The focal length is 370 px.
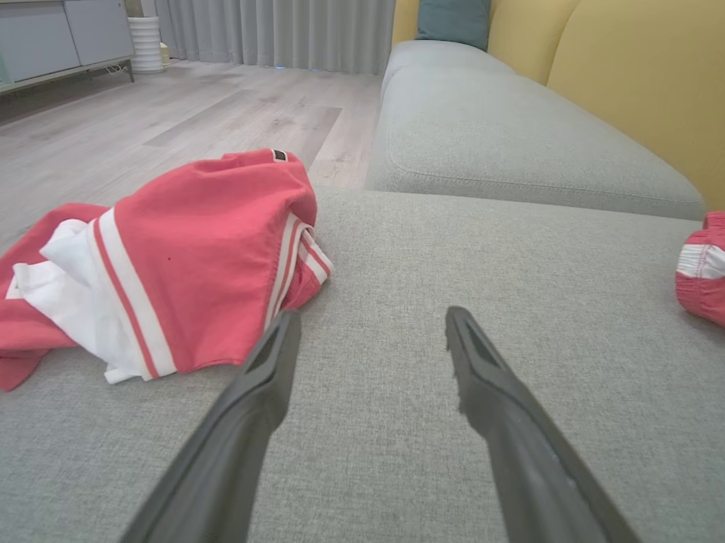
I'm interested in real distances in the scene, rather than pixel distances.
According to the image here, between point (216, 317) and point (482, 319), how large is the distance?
15.8cm

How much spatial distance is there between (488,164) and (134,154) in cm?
145.2

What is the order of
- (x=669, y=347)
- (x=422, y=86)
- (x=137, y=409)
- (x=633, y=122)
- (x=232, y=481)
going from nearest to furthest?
(x=232, y=481) < (x=137, y=409) < (x=669, y=347) < (x=633, y=122) < (x=422, y=86)

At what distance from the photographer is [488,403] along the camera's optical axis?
7.5 cm

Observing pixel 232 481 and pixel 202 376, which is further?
pixel 202 376

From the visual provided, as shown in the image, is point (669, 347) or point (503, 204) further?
point (503, 204)

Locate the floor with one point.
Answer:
(75, 142)

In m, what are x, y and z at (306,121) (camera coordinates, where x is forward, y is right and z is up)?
(2.007, -0.299, 0.802)

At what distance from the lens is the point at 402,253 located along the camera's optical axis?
0.296m

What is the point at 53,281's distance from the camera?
0.734 ft

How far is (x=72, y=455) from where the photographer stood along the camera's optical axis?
165mm

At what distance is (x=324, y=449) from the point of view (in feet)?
0.551

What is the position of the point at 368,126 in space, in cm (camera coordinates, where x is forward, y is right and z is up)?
(200.6, 3.1, 77.6)

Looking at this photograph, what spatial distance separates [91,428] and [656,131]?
3.425 ft

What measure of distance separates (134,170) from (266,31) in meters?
2.616

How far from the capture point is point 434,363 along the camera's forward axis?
0.206 metres

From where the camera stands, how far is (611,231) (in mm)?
349

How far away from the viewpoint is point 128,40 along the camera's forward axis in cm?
249.5
